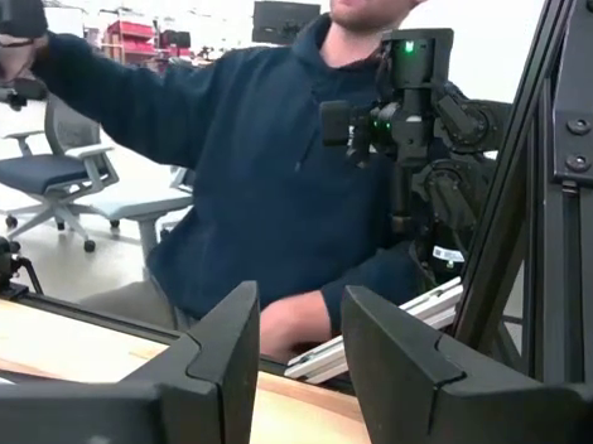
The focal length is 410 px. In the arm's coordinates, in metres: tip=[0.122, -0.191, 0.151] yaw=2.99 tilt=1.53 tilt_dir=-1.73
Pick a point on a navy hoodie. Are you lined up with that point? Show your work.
Navy hoodie: pixel (284, 228)
Where the gripper would land if it went straight down: below the picture
Error right in the picture ≈ 0.034 m
Error up in the picture ≈ 0.403 m
Picture right, in the arm's axes = (cos(yaw), sin(yaw)) = (cos(2.99), sin(2.99)) = (-0.989, 0.151)
Picture up, in the arm's axes = (-sin(yaw), cos(yaw)) = (-0.151, -0.989)
Move = error right × picture right + error up × picture up = 0.034 × (-0.989, 0.151) + 0.403 × (-0.151, -0.989) = (-0.094, -0.393) m
Target = tip + move = (0.122, -0.191) + (-0.094, -0.393) = (0.028, -0.584) m
Length of the move = √((-0.094)² + (-0.393)²) = 0.404 m
Lined up (within 0.02 m)? 0.404 ≥ 0.02, so no
